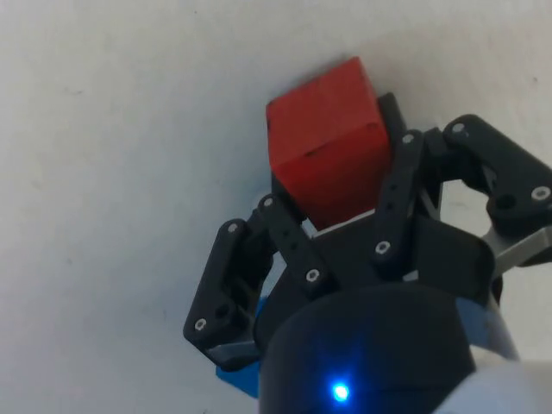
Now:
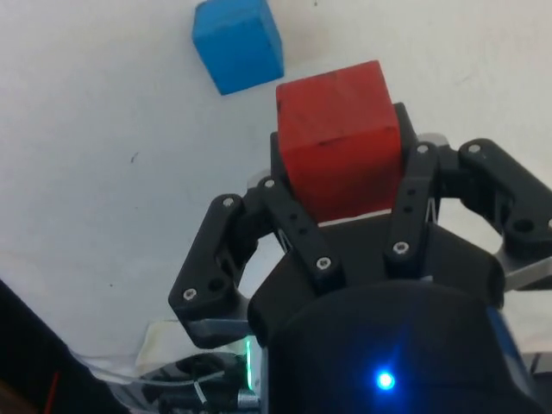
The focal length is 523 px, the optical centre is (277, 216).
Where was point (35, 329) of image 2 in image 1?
out of view
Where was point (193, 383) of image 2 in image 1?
out of view
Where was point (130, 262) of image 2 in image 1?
out of view
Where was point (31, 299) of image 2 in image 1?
out of view
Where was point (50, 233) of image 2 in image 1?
out of view
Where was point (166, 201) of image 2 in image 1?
out of view
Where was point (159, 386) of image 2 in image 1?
out of view
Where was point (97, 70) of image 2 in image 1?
[151, 374]
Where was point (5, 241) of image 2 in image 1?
out of view
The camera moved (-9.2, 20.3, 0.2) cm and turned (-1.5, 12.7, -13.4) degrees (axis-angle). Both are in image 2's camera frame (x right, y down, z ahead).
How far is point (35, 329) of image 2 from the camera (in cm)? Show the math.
In image 1: out of view, so can't triangulate
Estimated depth ≈ 97.8 cm
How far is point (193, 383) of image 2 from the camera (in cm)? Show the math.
In image 1: out of view, so can't triangulate
Estimated depth ≈ 75.8 cm
